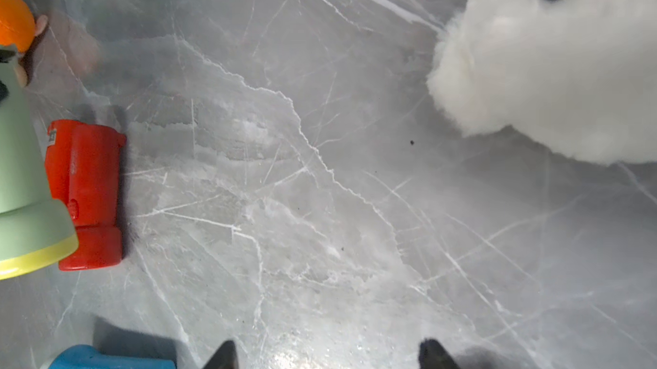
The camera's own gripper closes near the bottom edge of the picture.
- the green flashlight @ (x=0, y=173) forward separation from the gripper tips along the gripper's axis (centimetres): 9
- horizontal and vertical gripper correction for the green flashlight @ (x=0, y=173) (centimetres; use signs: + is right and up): [-18, 1]
